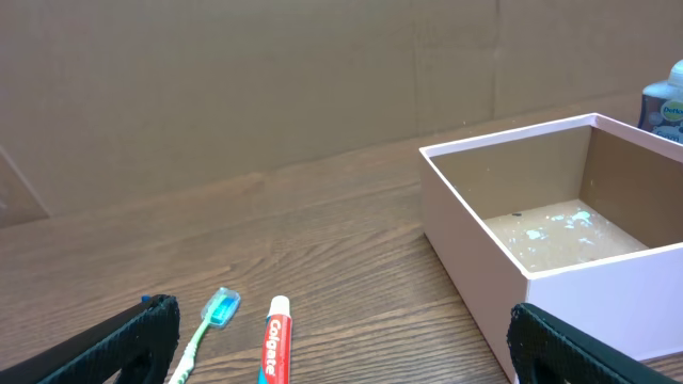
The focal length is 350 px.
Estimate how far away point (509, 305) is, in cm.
20.8
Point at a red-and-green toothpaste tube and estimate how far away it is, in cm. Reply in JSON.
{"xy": [279, 348], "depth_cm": 26.9}
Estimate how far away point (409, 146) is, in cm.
59.7
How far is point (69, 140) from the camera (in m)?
0.534
